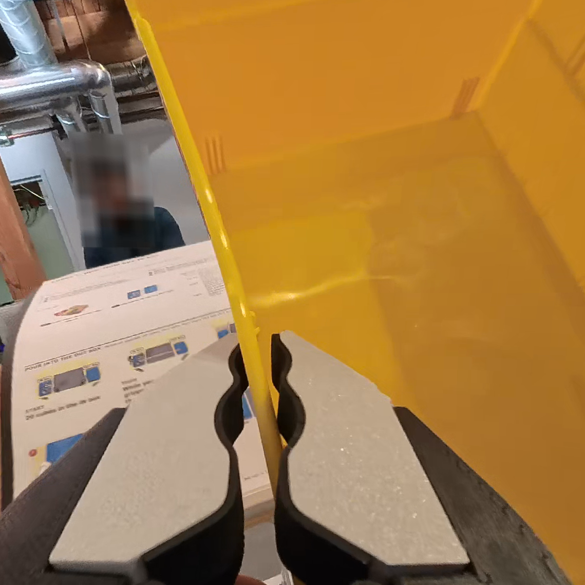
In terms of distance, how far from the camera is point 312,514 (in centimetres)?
6.4

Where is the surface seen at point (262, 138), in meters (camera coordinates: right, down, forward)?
(-0.019, -0.082, 0.252)

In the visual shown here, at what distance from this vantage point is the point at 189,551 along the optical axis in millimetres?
59

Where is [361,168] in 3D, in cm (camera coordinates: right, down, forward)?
(3.9, -6.8, 26.5)

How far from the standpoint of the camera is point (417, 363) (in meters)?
0.210

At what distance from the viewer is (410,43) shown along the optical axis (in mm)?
242

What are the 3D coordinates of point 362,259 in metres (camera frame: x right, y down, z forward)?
(0.037, -0.015, 0.236)

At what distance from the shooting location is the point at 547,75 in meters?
0.246

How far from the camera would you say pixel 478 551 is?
6.0cm

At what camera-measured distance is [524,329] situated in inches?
8.74

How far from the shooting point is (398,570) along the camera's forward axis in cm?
5.7

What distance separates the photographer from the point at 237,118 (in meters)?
0.237
